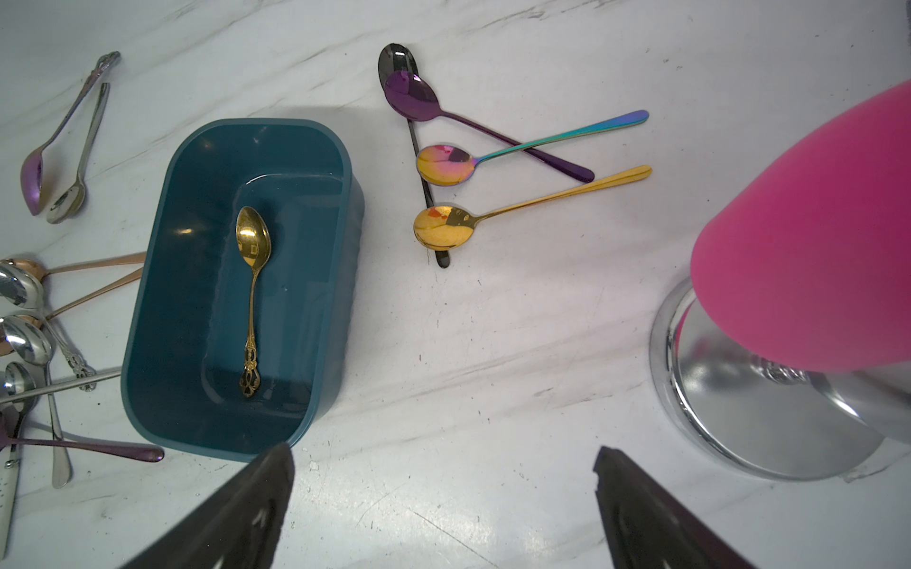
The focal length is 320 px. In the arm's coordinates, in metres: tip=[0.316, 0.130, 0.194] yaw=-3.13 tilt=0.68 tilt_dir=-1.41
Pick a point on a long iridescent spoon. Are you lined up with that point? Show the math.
Long iridescent spoon: at (447, 164)
Spot straight below the gripper: (470, 396)
Gap right in the image ≈ -0.017 m
Gap up in the image ≈ 0.187 m
Image right, in the arm's axes = (cos(yaw), sin(yaw)) = (cos(-3.13), sin(-3.13)) = (-1.000, -0.012)
Image up, in the arm's axes = (-sin(yaw), cos(yaw)) = (0.012, -1.000)
Move = gap right · image right + gap up · image up = -0.017 · (-1.000, -0.012) + 0.187 · (0.012, -1.000) = (0.019, -0.187) m
New position = tip + move = (0.316, 0.130) + (0.019, -0.187) = (0.335, -0.057) m
Distance to move = √(0.019² + (-0.187)²) = 0.188 m
Lined up (within 0.02 m)? 0.188 ≥ 0.02, so no
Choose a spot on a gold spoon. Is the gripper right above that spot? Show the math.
Gold spoon: at (444, 224)
Spot straight below the gripper: (470, 396)
Gap right in the image ≈ -0.019 m
Gap up in the image ≈ 0.134 m
Image right, in the arm's axes = (cos(yaw), sin(yaw)) = (cos(-3.13), sin(-3.13)) = (-1.000, -0.012)
Image up, in the arm's axes = (-sin(yaw), cos(yaw)) = (0.012, -1.000)
Move = gap right · image right + gap up · image up = -0.019 · (-1.000, -0.012) + 0.134 · (0.012, -1.000) = (0.021, -0.134) m
New position = tip + move = (0.316, 0.130) + (0.021, -0.134) = (0.337, -0.004) m
Distance to move = √(0.021² + (-0.134)²) = 0.136 m
Lined up (within 0.02 m)? 0.136 ≥ 0.02, so no
